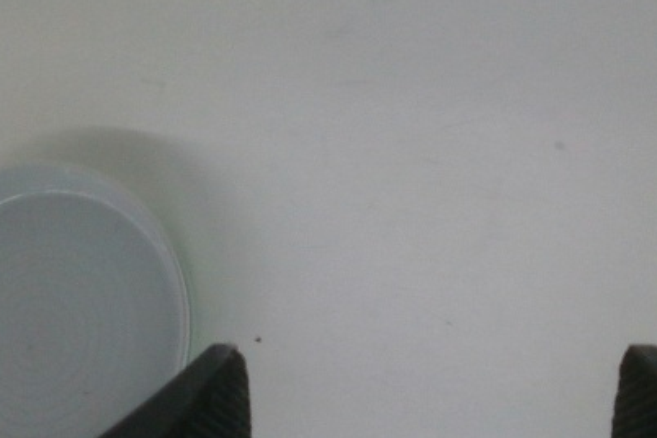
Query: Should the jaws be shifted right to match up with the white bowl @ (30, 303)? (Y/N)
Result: N
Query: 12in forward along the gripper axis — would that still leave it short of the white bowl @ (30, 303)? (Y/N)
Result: N
